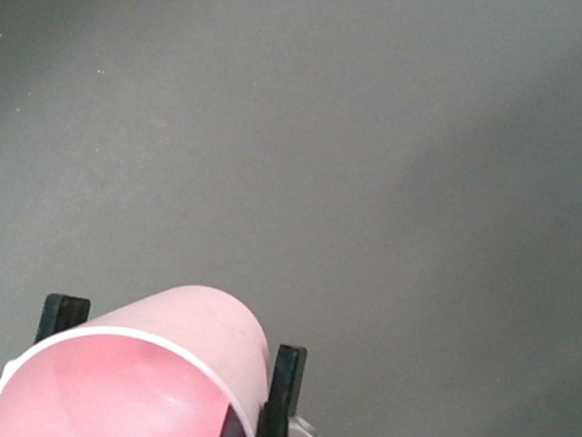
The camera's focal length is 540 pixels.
what is distance of the cup seen at x=132, y=405 to the camera
Give it in millimetres. Number only. Answer: 198
So how far away from us is point x=500, y=176 in this picture? Give it in millimetres. Number only. Answer: 556
Find the distance between the cup seen at x=132, y=405 and point x=41, y=110. Give it in millimetres. Number only. Answer: 461
Give an estimate of the distance between point x=16, y=162 and point x=572, y=4. Give it in millimetres. Number only. Answer: 582
the depth at point x=272, y=99? Give it in millimetres. Number only. Answer: 552
